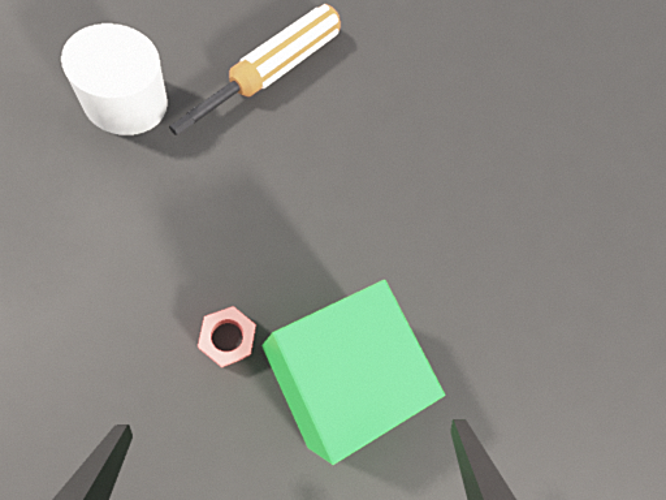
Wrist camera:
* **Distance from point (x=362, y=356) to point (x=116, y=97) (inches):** 5.2
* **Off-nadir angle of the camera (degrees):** 22
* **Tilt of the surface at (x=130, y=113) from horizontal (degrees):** 90
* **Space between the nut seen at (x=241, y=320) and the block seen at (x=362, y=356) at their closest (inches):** 0.2
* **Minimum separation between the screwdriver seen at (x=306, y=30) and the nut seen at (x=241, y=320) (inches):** 3.1
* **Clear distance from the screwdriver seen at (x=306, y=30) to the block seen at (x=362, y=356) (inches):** 3.8
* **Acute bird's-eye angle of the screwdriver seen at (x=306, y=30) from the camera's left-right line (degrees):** 49
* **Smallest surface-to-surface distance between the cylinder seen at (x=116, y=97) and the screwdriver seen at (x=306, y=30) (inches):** 0.3
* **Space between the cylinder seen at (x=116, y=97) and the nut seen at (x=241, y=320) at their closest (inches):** 3.5
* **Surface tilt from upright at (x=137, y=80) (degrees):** 90
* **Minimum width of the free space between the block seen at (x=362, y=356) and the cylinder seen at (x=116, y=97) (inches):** 4.2
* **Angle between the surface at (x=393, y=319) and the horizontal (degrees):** 0
